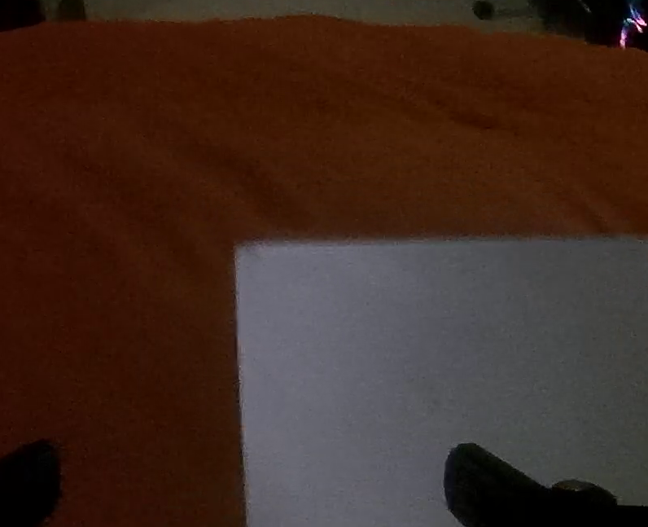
**Question:** I need to know if the white flat sheet seen at 471,393 is closer than 20 centimeters to the camera. True or false?
**Answer:** False.

**Question:** How far is pixel 578,205 from me, looking through this camera (centimeters)? Just the number.
**Answer:** 51.0

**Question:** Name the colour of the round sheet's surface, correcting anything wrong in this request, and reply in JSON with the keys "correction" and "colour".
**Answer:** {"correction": "The sheet isn't round; it has straight edges and a square corner.", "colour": "pale grey or white"}

**Question:** Which of these two is further from the camera: pixel 281,346, pixel 102,68?
**Answer:** pixel 102,68

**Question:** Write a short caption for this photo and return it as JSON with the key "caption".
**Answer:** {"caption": "A pale rectangular sheet on reddish-orange fabric in dim light, with dark gripper tips at the bottom edge"}

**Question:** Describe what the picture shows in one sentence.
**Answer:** A dimly lit view shows a plain, pale, straight-edged sheet on a slightly wrinkled reddish-orange cloth, with two dark gripper tips poking in at the bottom and a bright pinkish and bluish glow in the top right corner.

